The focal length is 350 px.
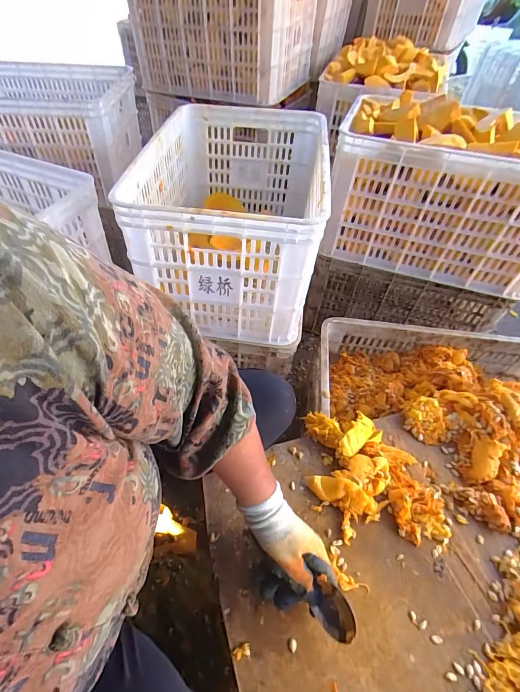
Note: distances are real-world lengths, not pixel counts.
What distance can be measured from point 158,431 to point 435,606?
0.435 m

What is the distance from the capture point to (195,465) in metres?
0.377

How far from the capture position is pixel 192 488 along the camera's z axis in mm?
793

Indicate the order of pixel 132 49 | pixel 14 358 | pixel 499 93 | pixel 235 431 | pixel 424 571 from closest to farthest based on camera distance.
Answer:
pixel 14 358
pixel 235 431
pixel 424 571
pixel 132 49
pixel 499 93

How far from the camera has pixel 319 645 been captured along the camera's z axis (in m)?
0.417

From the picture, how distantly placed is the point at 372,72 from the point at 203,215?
810mm

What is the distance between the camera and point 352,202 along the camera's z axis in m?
0.826

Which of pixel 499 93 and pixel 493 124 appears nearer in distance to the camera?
pixel 493 124

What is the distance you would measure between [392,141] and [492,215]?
0.255 m

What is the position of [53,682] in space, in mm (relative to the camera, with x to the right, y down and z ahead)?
(-131, 211, 199)

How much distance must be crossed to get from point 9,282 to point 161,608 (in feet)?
2.461

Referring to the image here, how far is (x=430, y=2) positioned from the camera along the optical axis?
1.191 metres

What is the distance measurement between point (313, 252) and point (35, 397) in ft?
1.679

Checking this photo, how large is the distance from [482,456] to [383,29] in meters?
1.563

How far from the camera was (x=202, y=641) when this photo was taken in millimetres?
625

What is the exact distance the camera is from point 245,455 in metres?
0.398

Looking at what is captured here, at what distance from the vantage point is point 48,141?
909 mm

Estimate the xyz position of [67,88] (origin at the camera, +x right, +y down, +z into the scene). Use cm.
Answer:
(-60.9, -79.1, 104.8)

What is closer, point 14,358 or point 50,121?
point 14,358

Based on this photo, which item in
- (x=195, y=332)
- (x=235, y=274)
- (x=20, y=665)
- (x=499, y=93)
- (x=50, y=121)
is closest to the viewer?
(x=20, y=665)

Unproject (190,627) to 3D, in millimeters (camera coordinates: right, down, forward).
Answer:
(-142, 538, 636)

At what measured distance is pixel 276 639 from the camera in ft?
1.365
